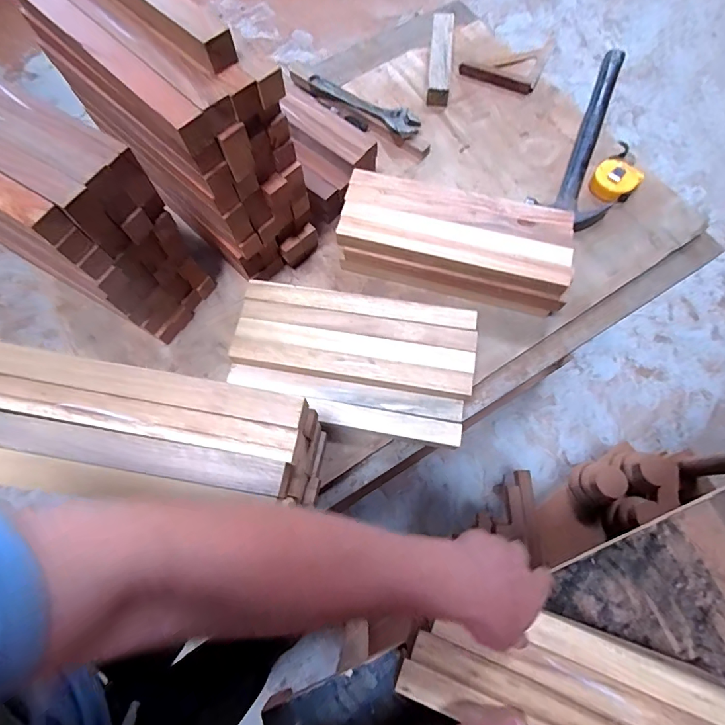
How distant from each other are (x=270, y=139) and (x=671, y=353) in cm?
144.5

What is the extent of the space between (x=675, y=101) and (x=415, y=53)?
157.6 cm

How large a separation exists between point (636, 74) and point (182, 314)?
7.205 ft

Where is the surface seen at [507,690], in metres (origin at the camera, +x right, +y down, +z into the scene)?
(0.142, 0.320, 0.397)

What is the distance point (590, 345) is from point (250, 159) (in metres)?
1.275

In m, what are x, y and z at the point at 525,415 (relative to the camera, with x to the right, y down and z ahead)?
(0.514, 0.168, 1.285)

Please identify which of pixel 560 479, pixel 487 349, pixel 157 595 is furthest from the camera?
pixel 560 479

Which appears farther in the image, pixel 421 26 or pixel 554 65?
pixel 554 65

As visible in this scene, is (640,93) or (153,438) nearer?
(153,438)

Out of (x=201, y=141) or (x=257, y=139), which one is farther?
(x=257, y=139)

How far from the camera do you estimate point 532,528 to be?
3.339ft

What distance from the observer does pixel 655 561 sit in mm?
513

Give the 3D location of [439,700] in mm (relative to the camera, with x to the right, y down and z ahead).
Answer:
(75, 329, 396)

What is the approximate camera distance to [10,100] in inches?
16.44

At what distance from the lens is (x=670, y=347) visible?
1.349 m

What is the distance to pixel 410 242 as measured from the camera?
0.574m

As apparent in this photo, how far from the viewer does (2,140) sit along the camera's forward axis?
40.7cm

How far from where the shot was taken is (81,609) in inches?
7.48

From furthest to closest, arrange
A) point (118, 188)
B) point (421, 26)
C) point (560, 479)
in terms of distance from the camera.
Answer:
point (560, 479) > point (421, 26) > point (118, 188)

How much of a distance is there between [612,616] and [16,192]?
2.591 ft

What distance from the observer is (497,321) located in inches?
24.29

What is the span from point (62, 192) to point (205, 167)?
0.132 m

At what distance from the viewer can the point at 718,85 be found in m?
1.733
